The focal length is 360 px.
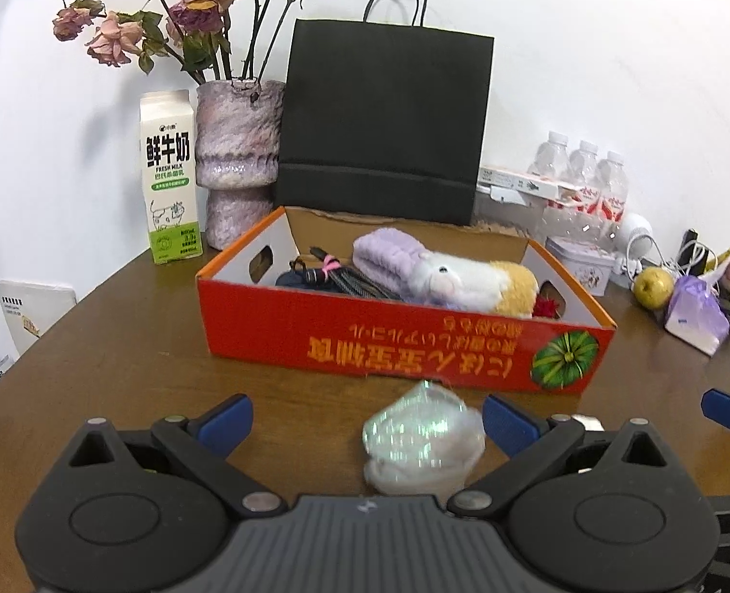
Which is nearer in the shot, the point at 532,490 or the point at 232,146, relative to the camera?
the point at 532,490

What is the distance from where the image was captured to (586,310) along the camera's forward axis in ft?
0.92

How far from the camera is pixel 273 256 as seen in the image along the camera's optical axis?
0.39 m

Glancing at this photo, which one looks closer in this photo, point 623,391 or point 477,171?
point 623,391

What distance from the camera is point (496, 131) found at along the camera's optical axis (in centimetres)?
50.3

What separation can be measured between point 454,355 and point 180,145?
1.329 feet

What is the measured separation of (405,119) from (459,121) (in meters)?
0.07

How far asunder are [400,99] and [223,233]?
29.6 cm

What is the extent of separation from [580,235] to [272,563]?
62.0cm

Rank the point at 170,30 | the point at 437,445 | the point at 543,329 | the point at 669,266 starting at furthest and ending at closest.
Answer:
the point at 669,266 → the point at 170,30 → the point at 543,329 → the point at 437,445

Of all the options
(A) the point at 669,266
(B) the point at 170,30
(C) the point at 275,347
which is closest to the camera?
(C) the point at 275,347

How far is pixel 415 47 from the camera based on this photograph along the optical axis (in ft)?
1.18

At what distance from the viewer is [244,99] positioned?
385mm

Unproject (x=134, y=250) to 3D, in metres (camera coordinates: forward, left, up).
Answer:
(0.610, 0.460, 0.095)

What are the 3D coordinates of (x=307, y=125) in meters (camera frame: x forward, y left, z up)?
(0.410, 0.071, 0.213)

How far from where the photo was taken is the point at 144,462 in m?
0.08

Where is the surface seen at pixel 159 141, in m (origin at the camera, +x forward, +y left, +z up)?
(0.369, 0.258, 0.196)

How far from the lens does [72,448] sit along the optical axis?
62 millimetres

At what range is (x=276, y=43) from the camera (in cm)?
44.9

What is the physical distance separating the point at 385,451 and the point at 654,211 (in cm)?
71.7

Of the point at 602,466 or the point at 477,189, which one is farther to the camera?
the point at 477,189

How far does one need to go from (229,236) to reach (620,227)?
0.64 m

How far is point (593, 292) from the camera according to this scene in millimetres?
470
